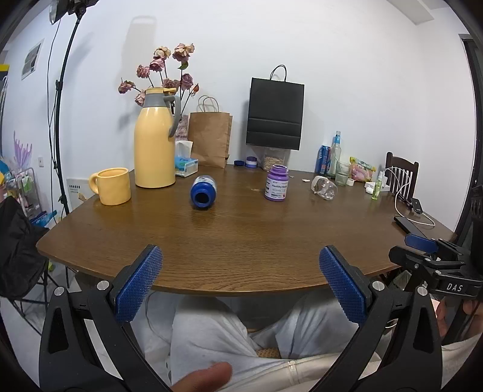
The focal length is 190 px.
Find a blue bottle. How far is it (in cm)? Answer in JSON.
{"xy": [204, 191], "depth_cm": 41.5}
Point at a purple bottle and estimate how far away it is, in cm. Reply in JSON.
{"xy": [277, 182], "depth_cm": 51.3}
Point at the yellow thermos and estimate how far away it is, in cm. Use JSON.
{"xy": [155, 151], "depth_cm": 48.9}
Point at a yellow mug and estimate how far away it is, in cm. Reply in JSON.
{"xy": [112, 186], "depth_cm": 37.4}
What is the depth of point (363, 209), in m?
0.543
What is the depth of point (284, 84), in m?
0.721
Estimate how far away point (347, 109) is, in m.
0.886
